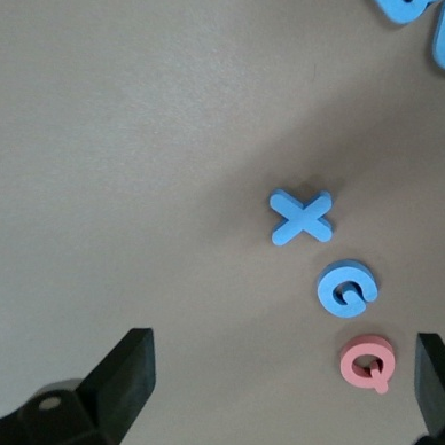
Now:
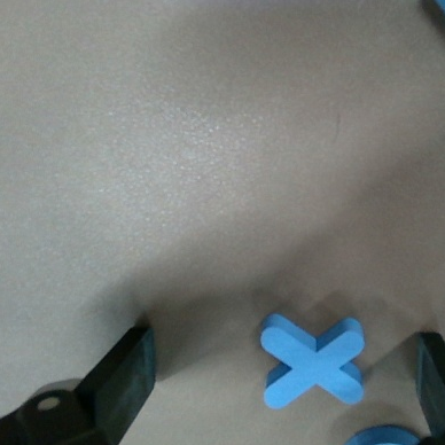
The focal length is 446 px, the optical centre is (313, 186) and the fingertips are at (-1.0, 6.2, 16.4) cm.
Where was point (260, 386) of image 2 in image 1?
[270, 232]
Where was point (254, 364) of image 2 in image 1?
[266, 219]
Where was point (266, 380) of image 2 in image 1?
[273, 228]
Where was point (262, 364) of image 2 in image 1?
[271, 220]
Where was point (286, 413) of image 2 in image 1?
[285, 248]
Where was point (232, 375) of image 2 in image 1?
[252, 227]
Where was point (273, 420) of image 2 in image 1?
[278, 255]
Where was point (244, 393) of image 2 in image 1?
[260, 238]
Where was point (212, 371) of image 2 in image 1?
[240, 224]
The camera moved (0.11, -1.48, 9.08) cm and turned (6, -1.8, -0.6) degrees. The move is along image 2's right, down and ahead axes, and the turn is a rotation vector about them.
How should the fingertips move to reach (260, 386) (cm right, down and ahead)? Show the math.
Same point in image 1: (270, 232)
Lens distortion: small
With the camera's turn undone = (270, 232) rotated by (-6, 1.8, 0.6) degrees = (283, 279)
Shift in y = 279 − 386 = -107 px
Pixels from centre = 279 − 186 = 93 px
Depth = (focal length × move down − pixels from centre × move ahead) / shift = (446 × (-1.48) − 93 × 9.08) / (-107) = (-660.08 − 844.44) / (-107) = -1504.52 / (-107) = 14.1 cm
Right of the camera = (x − centre x) × depth / focal length = (260 − 313) × 14.1 / 446 = -1.7 cm
Down from the camera = (y − centre y) × depth / focal length = (386 − 186) × 14.1 / 446 = 6.3 cm
Offset = (right, down, depth) − fingertips = (-1.7, 6.3, 14.1) − (-1.0, 6.2, 16.4) = (-0.7, 0.1, -2.3) cm
Between the fingers? yes
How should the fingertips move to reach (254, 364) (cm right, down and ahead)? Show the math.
Same point in image 1: (266, 219)
Lens distortion: small
With the camera's turn undone = (266, 219) rotated by (-6, 1.8, 0.6) degrees = (279, 266)
Shift in y = 266 − 364 = -98 px
Pixels from centre = 266 − 186 = 80 px
Depth = (focal length × move down − pixels from centre × move ahead) / shift = (446 × (-1.48) − 80 × 9.08) / (-98) = (-660.08 − 726.4) / (-98) = -1386.48 / (-98) = 14.1 cm
Right of the camera = (x − centre x) × depth / focal length = (254 − 313) × 14.1 / 446 = -1.9 cm
Down from the camera = (y − centre y) × depth / focal length = (364 − 186) × 14.1 / 446 = 5.6 cm
Offset = (right, down, depth) − fingertips = (-1.9, 5.6, 14.1) − (-1.0, 6.2, 16.4) = (-0.9, -0.6, -2.3) cm
Between the fingers? yes
